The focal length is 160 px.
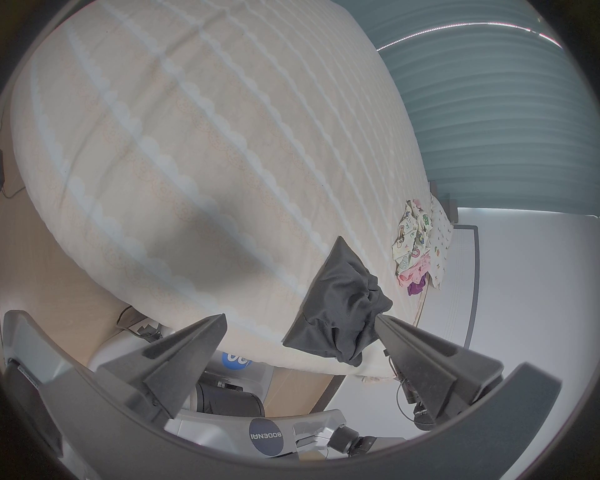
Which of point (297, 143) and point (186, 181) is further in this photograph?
point (297, 143)

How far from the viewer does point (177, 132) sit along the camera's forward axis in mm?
117

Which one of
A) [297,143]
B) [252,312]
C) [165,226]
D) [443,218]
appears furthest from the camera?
[443,218]

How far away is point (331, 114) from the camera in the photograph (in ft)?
0.858

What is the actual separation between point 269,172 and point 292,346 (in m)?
0.238

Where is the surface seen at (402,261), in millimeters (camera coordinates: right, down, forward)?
(360, 74, 506)

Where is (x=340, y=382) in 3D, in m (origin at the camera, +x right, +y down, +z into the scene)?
(0.326, 1.133, 1.016)

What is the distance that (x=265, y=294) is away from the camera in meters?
0.195

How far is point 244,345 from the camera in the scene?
180mm

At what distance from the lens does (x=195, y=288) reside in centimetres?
14.2

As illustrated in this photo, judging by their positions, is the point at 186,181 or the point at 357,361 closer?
the point at 186,181

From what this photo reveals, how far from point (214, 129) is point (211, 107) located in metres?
0.029

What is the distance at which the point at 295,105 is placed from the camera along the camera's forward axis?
20.7 cm

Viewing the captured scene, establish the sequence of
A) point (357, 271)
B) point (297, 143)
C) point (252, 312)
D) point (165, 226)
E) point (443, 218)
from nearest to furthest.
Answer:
point (165, 226), point (252, 312), point (297, 143), point (357, 271), point (443, 218)

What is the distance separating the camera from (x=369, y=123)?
0.367 metres

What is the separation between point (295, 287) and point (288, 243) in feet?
0.211

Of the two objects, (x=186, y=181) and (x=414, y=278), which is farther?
(x=414, y=278)

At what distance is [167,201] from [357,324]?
358 mm

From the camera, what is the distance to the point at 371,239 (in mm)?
378

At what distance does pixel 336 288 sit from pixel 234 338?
0.162m

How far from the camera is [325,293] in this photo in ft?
0.768

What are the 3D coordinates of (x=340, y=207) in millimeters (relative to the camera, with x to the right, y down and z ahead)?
(75, -60, 286)

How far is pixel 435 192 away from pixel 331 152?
5.860 feet
